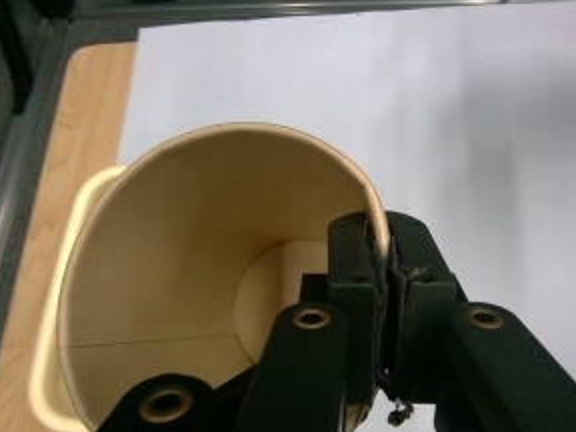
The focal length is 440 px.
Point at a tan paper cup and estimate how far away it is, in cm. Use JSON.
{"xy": [201, 241], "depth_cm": 16.9}
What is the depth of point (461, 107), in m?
0.43
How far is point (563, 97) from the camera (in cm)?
42.3
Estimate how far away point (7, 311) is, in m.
1.11
